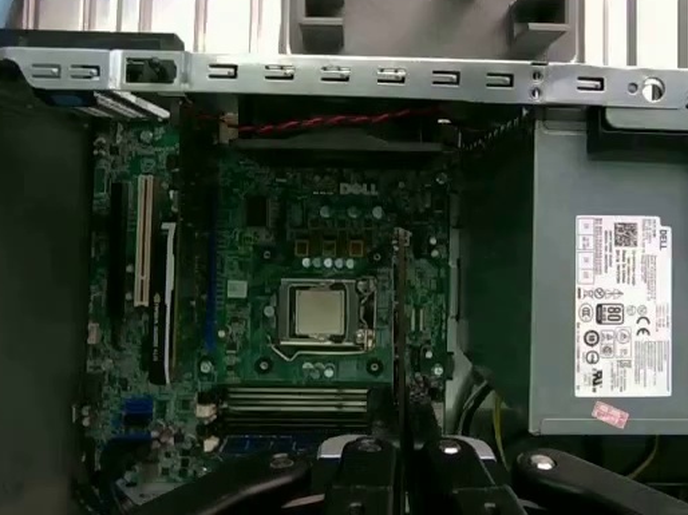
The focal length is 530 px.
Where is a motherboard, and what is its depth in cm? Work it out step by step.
Pixel: (246, 324)
Endpoints: (89, 308), (446, 328)
Apparent span = √((446 - 89)² + (328 - 308)²) = 358 px
Real span ≈ 24.1 cm
Distance from the camera = focal length · real span / apparent span = 530 · 24.1 / 358 = 35.7 cm
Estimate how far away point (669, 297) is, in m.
0.226
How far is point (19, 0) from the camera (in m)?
0.368
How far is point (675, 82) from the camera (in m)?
0.216
